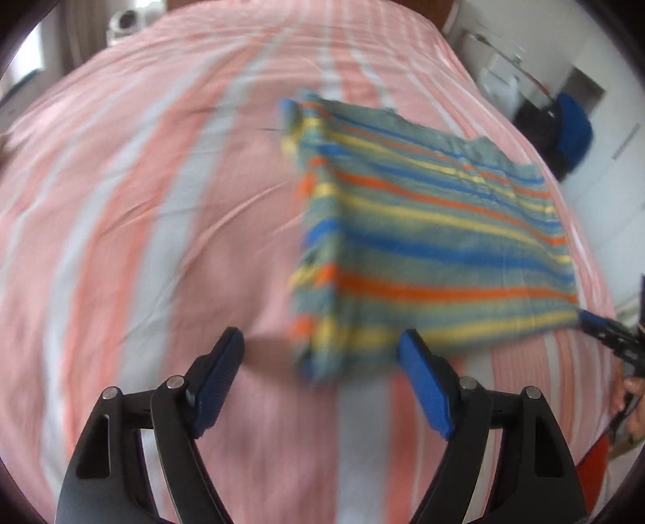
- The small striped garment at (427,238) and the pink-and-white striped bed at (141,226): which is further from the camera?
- In this photo, of the small striped garment at (427,238) and the pink-and-white striped bed at (141,226), the more distant one is the small striped garment.
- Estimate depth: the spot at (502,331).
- The spot at (502,331) has a depth from the camera of 5.6 inches.
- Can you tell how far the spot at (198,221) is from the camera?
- The spot at (198,221) sits 5.3 inches from the camera.
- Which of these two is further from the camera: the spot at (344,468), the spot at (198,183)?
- Of the two, the spot at (344,468) and the spot at (198,183), the farther is the spot at (198,183).
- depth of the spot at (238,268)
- Seen from the camera, the spot at (238,268) lies at a depth of 5.0 inches.
